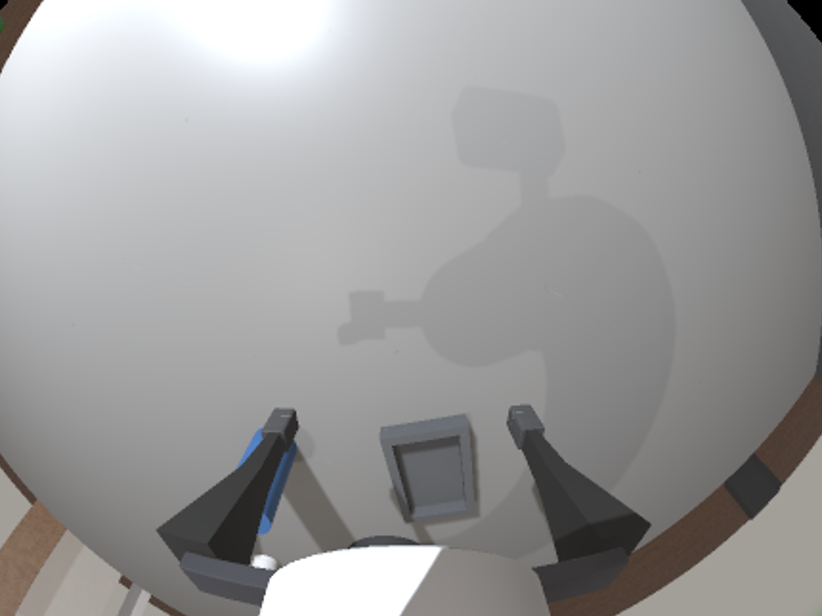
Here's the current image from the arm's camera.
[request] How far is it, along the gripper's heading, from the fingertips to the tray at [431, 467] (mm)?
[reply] 78 mm.
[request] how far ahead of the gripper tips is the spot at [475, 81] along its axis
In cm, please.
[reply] 7 cm.
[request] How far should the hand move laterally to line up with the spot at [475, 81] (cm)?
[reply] 4 cm right.
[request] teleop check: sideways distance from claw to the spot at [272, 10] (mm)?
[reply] 82 mm left.
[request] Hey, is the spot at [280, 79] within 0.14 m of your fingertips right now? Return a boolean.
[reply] False
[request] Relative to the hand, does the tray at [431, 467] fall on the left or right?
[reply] Right.
